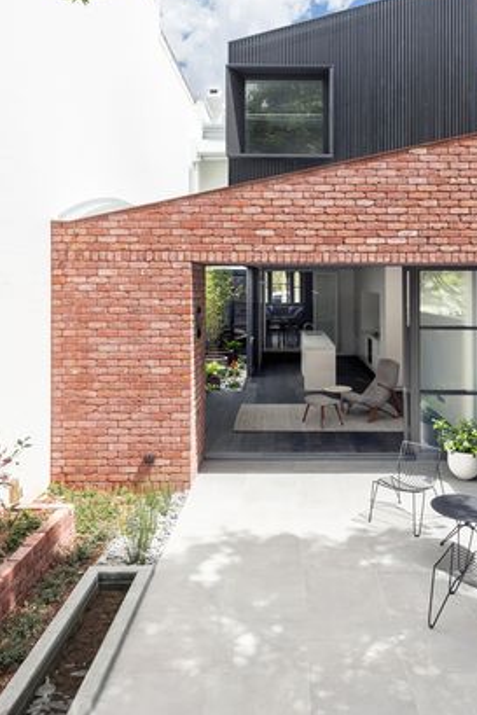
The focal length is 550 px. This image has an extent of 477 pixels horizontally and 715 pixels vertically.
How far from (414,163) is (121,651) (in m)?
5.33

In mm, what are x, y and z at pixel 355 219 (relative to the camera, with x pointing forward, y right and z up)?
(6086, 1359, 1608)

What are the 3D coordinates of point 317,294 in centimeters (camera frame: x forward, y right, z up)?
(1600, 237, 192)

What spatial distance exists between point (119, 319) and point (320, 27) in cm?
617

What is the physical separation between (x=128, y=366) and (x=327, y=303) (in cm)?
1036

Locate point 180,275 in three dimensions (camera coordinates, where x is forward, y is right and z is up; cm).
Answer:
(645, -66, 99)

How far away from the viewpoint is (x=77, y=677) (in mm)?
3857

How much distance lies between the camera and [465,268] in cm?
686

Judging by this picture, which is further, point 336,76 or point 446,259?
point 336,76

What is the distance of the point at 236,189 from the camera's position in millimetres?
6208

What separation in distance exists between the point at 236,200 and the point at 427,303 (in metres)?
2.90

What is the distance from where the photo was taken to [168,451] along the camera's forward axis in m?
6.67

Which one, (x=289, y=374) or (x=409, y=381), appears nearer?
(x=409, y=381)

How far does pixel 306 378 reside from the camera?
1114 centimetres

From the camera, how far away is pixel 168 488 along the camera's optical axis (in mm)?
6581

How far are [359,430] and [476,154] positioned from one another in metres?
4.65

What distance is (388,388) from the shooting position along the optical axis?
365 inches

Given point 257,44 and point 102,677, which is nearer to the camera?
point 102,677

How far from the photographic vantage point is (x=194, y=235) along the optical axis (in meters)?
6.37

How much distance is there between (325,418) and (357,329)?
6.27 metres

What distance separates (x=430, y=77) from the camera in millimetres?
8381

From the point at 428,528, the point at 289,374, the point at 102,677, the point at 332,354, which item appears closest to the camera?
the point at 102,677

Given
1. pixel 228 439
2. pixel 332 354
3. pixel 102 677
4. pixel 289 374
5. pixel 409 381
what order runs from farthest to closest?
pixel 289 374
pixel 332 354
pixel 228 439
pixel 409 381
pixel 102 677
